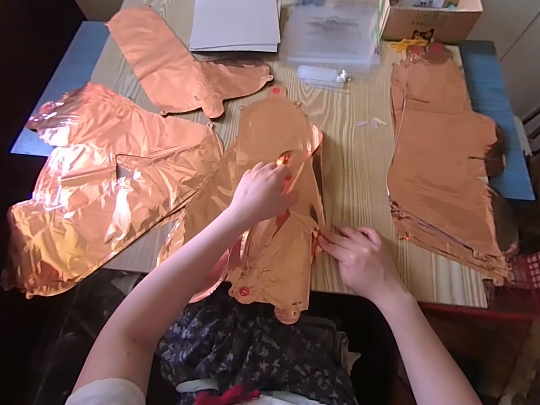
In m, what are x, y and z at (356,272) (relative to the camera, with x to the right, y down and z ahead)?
(0.124, 0.101, 0.411)

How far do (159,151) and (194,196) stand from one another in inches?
4.96

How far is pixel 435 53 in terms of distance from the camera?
0.615m

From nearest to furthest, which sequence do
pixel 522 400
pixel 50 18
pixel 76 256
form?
pixel 76 256 < pixel 522 400 < pixel 50 18

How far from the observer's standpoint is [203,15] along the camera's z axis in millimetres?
666

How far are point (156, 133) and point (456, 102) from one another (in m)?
0.600

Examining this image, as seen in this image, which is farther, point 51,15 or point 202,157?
point 51,15

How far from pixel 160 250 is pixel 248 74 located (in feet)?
1.349

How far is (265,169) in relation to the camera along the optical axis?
42.8 centimetres

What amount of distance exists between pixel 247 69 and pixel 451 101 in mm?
423

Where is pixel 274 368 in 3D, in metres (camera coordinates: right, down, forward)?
(0.007, 0.272, 0.470)

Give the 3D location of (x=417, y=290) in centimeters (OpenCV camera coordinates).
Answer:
(22.6, 13.5, 43.7)

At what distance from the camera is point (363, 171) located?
1.716ft

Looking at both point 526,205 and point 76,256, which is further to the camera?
point 526,205

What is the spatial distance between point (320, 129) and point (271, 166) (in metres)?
0.178

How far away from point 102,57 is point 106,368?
2.219ft

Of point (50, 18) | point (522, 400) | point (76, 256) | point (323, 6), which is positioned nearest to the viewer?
point (76, 256)

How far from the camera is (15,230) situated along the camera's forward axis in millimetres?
498

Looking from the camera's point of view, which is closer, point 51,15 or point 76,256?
point 76,256

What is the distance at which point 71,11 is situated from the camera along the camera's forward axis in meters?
1.060

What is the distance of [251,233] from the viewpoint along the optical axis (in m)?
0.464

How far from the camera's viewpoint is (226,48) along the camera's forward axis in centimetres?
65.3

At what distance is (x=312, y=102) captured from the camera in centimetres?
59.1
